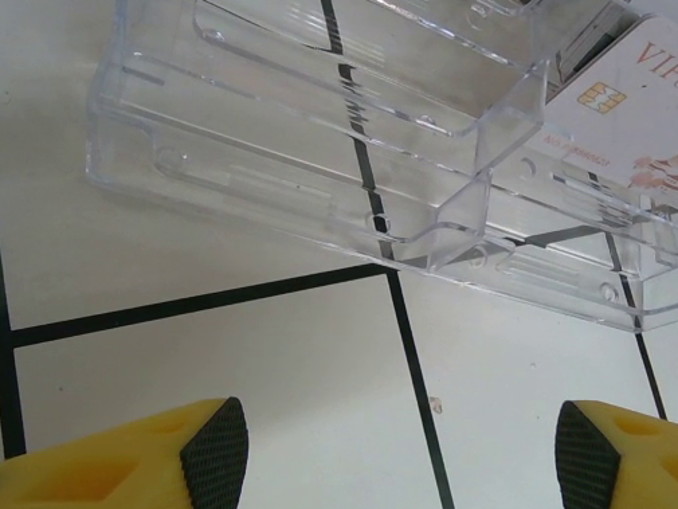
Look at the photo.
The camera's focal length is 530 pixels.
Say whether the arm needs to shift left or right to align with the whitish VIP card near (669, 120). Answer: right
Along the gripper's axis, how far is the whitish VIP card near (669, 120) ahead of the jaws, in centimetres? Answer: 8.8 centimetres
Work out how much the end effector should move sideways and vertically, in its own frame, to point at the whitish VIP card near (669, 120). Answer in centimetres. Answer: 8.1 centimetres right and 3.2 centimetres up
